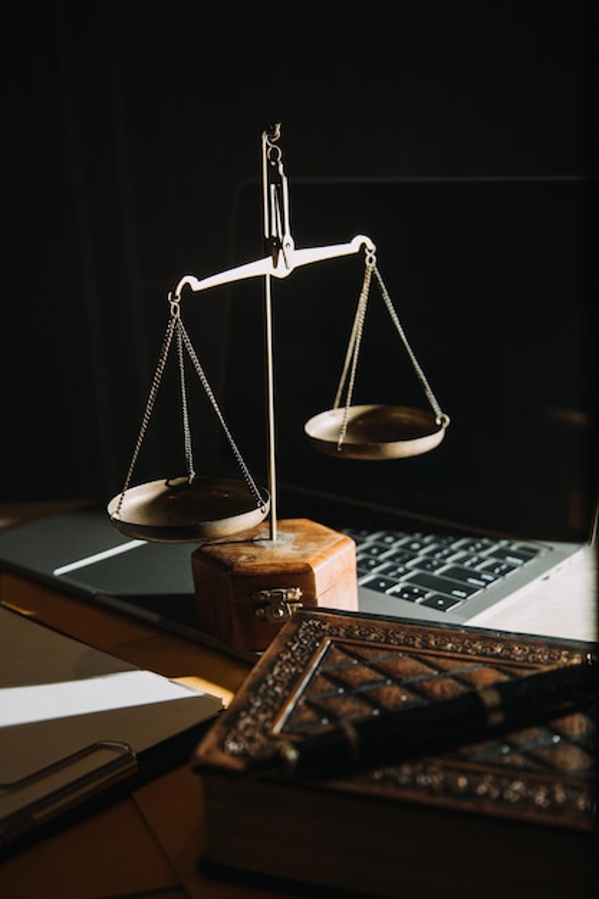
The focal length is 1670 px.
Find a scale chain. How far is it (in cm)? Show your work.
Position in the image: (187, 432)
Edge pixels: (170, 297), (193, 478)
Apparent size = √((193 − 170)² + (478 − 297)²) = 182 px
Actual size ≈ 10.0 cm
Depth = focal length × actual size / apparent size = 1670 × 10.0 / 182 = 91.8 cm
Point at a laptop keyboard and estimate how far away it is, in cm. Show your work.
Position in the image: (435, 565)
Edge pixels: (356, 562), (535, 557)
Apparent size = √((535 − 356)² + (562 − 557)²) = 179 px
Actual size ≈ 11.3 cm
Depth = focal length × actual size / apparent size = 1670 × 11.3 / 179 = 105.4 cm
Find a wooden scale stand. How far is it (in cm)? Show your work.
Position in the image: (242, 509)
Edge pixels: (233, 646), (276, 129)
Apparent size = √((276 − 233)² + (646 − 129)²) = 519 px
Actual size ≈ 29.6 cm
Depth = focal length × actual size / apparent size = 1670 × 29.6 / 519 = 95.2 cm
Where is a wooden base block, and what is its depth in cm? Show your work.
Position in the image: (270, 579)
Edge pixels: (197, 603), (355, 552)
Apparent size = √((355 − 197)² + (603 − 552)²) = 166 px
Actual size ≈ 9.5 cm
Depth = focal length × actual size / apparent size = 1670 × 9.5 / 166 = 95.6 cm
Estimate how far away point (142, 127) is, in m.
1.327
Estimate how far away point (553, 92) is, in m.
1.122
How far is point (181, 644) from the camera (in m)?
0.987
